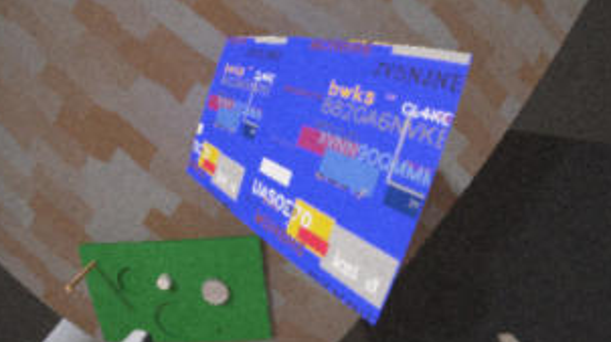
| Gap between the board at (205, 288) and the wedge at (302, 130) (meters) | 0.03 meters |
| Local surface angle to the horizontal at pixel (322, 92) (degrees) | 56° |
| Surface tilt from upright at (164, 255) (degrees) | 90° |
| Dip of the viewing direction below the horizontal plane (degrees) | 79° |
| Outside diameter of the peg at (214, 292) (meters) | 0.02 meters |
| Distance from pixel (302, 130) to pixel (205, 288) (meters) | 0.18 meters |
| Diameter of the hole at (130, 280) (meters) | 0.03 meters |
